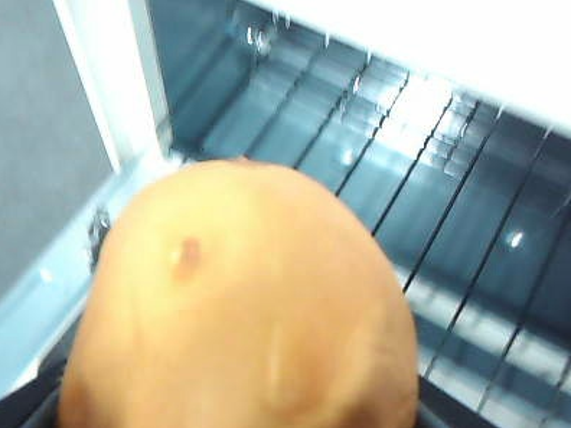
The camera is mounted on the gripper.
* **farther of the spot at <335, 330> and the spot at <15, 173>:** The spot at <15, 173>
* **viewer distance to the spot at <472, 54>:** 6.8 inches
* **the spot at <283, 195> distance from lens:** 3.8 inches
* **excess range of the spot at <39, 211> relative to the spot at <196, 307>:** 11.2 inches
* **the spot at <283, 195> ↔ the spot at <315, 268> distance:** 0.5 inches
* **the spot at <472, 54>–the spot at <39, 211> distance:** 10.8 inches
* **range to the spot at <315, 268>:** 3.6 inches
